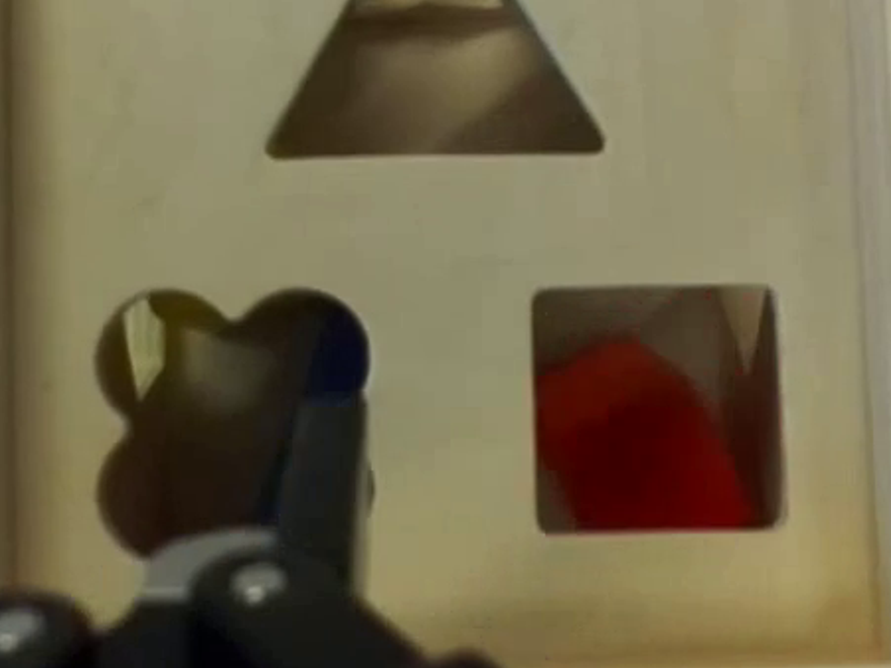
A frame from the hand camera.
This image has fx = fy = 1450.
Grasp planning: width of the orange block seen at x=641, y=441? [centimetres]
roughly 2.6 cm
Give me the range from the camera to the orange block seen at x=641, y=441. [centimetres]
roughly 21.0 cm
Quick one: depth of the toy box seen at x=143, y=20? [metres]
roughly 0.207 m
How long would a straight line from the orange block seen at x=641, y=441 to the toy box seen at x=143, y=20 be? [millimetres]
roughly 94 mm
